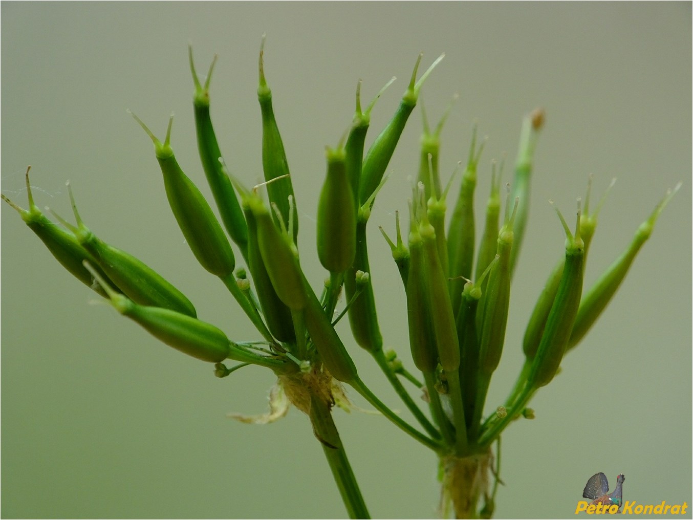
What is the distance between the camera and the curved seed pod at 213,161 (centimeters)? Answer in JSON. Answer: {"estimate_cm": 4.5}
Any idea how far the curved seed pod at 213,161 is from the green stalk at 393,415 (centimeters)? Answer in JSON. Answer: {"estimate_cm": 1.7}
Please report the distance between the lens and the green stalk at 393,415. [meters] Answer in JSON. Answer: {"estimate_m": 0.048}
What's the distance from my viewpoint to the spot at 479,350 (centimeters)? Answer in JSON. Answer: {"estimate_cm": 4.8}
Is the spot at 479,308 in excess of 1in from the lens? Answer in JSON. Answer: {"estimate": true}
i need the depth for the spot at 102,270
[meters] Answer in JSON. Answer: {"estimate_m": 0.044}
